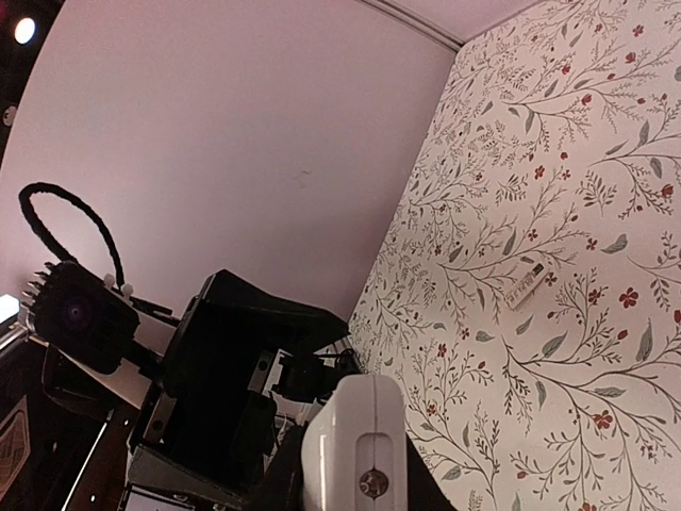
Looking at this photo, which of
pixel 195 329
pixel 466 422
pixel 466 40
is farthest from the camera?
pixel 466 40

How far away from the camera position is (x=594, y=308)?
253mm

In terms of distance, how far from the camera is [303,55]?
2.309 ft

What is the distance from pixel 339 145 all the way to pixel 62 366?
68.2cm

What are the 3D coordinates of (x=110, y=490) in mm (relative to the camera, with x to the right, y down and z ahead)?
(-3007, 3054, 3341)

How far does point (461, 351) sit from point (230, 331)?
1.010 ft

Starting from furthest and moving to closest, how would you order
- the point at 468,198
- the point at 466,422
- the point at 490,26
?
the point at 490,26
the point at 468,198
the point at 466,422

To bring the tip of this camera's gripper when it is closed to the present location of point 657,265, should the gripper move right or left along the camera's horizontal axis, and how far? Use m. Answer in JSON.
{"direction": "right", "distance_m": 0.239}

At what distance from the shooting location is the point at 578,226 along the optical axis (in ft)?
0.973

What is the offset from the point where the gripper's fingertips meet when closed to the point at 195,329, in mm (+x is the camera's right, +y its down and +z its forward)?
(-75, -15, 76)

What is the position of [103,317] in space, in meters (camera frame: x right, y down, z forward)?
(-0.106, 0.028, 0.135)

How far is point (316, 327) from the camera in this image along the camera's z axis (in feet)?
0.488

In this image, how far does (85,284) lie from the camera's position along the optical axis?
129mm

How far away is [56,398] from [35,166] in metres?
0.744

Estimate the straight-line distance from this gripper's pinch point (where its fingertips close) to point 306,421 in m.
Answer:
0.784

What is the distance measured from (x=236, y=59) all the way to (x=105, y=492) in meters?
5.207

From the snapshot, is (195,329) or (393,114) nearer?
(195,329)

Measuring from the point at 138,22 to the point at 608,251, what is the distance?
3.003ft

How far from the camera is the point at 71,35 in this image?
1.856ft

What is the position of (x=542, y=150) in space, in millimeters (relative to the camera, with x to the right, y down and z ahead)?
(238, -123, 376)

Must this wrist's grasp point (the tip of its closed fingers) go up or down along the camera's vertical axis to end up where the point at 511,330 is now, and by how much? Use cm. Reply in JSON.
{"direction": "down", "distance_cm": 2.6}

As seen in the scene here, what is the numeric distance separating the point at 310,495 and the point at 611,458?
25.4cm

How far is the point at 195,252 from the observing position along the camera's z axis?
745mm

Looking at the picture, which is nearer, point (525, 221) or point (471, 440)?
point (471, 440)

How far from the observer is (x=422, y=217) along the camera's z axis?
0.626 meters

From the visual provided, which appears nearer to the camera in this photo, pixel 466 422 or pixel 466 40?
pixel 466 422

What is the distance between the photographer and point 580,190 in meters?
0.305
